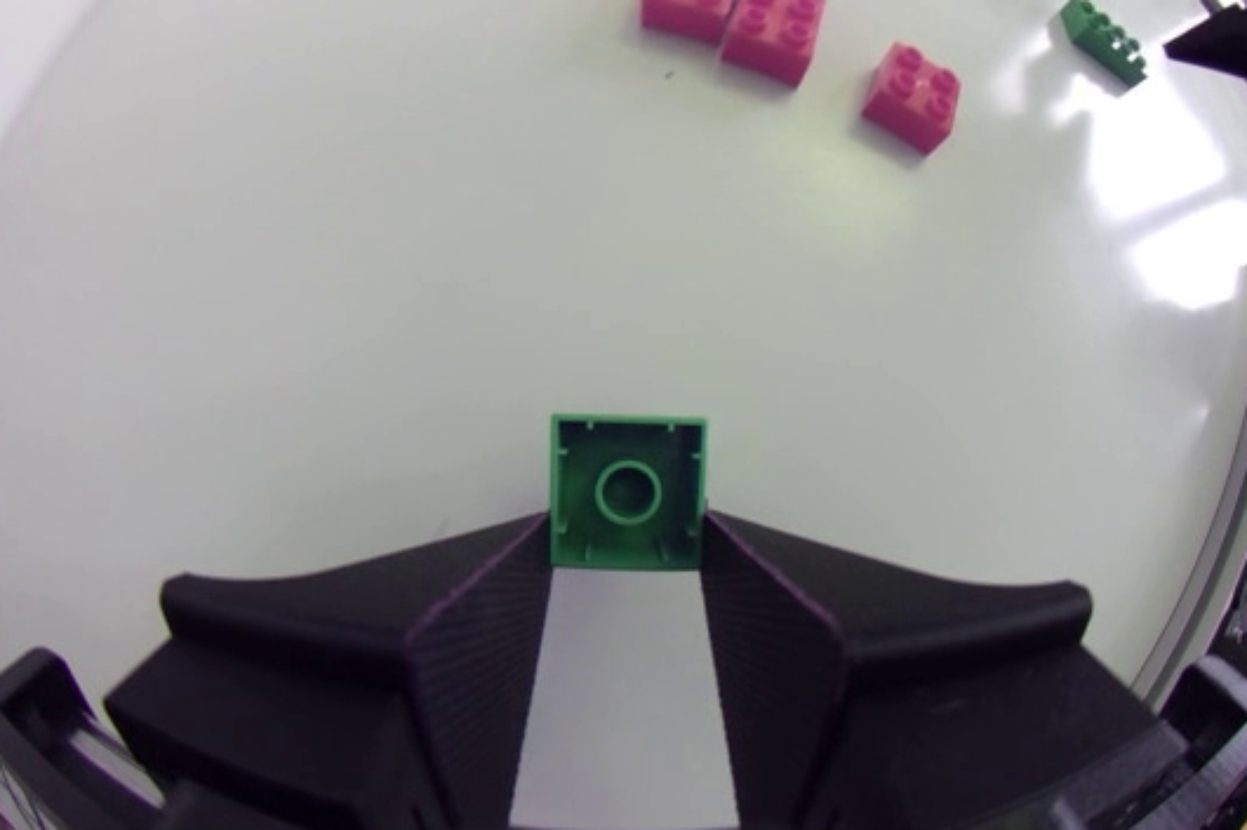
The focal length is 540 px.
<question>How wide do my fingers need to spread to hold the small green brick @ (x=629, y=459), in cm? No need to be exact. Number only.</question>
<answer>3</answer>
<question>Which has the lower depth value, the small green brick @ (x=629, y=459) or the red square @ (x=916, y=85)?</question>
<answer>small green brick</answer>
